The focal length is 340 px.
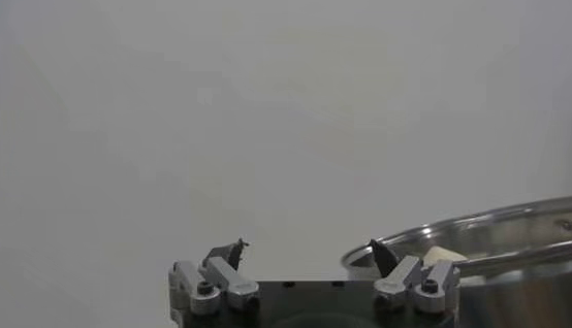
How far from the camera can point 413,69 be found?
76.1 centimetres

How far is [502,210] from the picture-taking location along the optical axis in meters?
0.439

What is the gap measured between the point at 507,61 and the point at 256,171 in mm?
652

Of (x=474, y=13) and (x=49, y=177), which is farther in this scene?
(x=474, y=13)

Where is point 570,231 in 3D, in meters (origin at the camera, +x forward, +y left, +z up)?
(0.372, -0.319, -0.076)

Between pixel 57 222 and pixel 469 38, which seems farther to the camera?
pixel 469 38

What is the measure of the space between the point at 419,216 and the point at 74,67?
0.761m

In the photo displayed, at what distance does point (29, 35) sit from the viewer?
65.5 centimetres

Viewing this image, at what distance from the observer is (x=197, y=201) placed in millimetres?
667

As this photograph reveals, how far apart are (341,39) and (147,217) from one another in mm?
546

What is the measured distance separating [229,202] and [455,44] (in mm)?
627

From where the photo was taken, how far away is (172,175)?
26.23 inches

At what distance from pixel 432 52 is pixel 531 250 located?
0.670 metres

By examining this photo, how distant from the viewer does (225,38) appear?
0.710 metres

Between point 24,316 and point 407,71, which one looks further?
point 407,71

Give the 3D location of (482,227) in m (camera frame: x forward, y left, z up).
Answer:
(0.441, -0.260, -0.084)

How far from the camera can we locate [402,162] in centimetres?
73.3

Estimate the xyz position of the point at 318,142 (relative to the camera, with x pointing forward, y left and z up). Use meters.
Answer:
(0.713, -0.068, 0.044)

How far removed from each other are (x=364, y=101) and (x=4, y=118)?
704mm

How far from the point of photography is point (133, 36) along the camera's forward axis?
0.684m

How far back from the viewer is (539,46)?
2.692 ft
